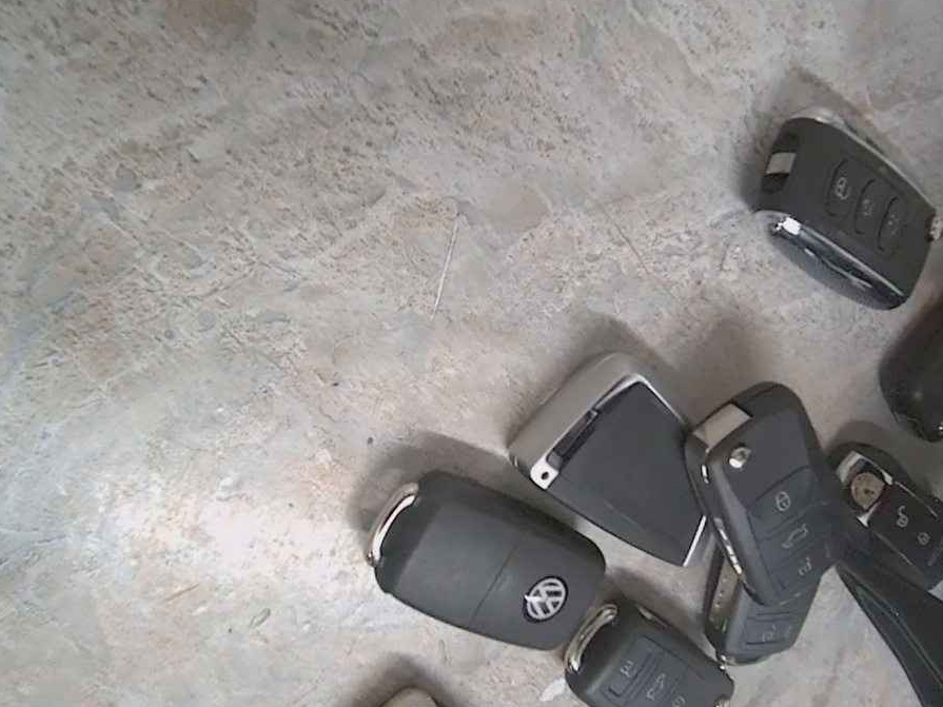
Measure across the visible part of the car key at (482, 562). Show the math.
True span ≈ 3.4 cm
Opposite edges: (455, 625), (512, 498)
Span in the image = √((512 − 455)² + (625 − 498)²) = 139 px
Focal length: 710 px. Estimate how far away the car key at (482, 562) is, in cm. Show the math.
Depth = focal length × true span ÷ span in the image = 710 × 3.4 ÷ 139 = 17.4 cm
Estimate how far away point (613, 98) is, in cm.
16.8
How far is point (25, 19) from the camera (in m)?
0.122
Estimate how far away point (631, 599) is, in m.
0.215
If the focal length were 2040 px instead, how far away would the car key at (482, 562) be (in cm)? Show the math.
Depth = focal length × true span ÷ span in the image = 2040 × 3.4 ÷ 139 = 49.9 cm
